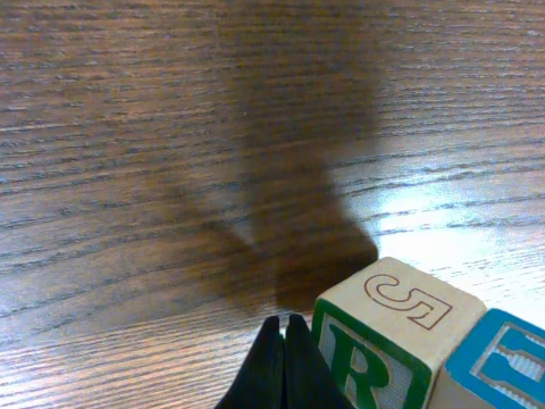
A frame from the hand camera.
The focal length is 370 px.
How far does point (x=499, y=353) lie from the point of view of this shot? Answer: About 7 cm
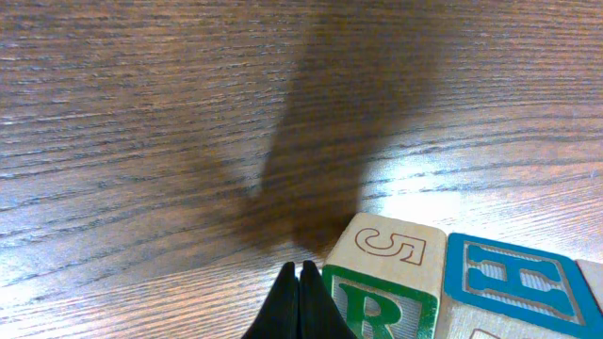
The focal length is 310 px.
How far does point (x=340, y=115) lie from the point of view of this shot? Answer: About 9 cm
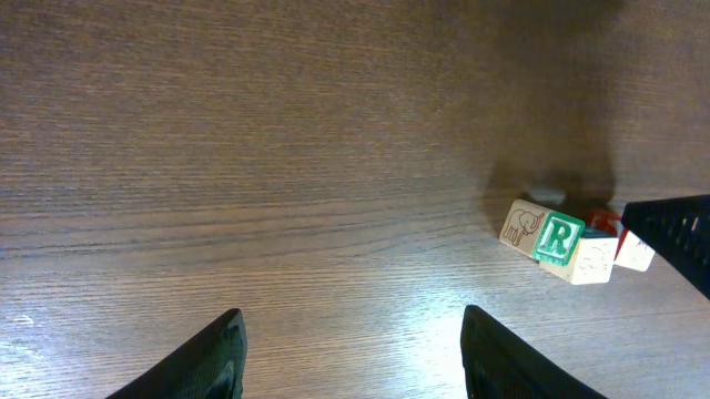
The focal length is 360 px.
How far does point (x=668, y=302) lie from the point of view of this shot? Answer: About 30 cm
